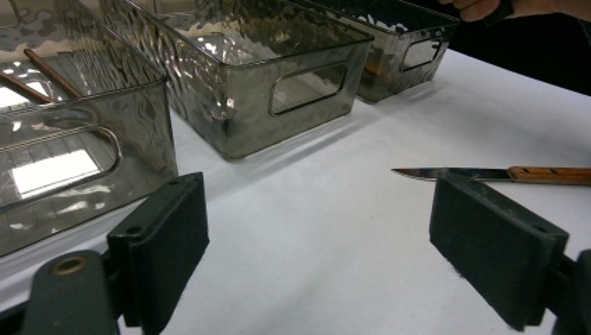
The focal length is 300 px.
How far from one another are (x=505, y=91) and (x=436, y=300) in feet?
1.225

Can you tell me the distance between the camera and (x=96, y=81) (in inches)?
11.40

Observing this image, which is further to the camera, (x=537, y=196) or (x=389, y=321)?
(x=537, y=196)

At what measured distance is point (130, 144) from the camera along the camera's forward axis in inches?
6.45

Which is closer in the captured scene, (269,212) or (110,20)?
(269,212)

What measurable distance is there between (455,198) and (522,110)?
38.1 cm

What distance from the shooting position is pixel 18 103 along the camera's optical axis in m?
0.250

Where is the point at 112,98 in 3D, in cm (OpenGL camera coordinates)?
(-8.8, 3.3, -14.4)

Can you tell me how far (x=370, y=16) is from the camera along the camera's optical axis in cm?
45.3

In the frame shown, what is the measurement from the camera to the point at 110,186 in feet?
0.556

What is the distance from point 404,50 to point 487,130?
12.4 cm

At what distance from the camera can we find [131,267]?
0.205ft

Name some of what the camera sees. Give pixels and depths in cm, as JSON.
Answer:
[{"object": "knife", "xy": [489, 173], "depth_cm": 25.9}]

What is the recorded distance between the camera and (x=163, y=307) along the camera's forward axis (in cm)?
6.9

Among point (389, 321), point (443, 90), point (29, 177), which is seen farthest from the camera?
point (443, 90)

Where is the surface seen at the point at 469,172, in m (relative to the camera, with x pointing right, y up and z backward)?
(0.149, -0.004, -0.258)

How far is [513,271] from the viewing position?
69 mm

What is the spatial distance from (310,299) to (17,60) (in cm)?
37.2
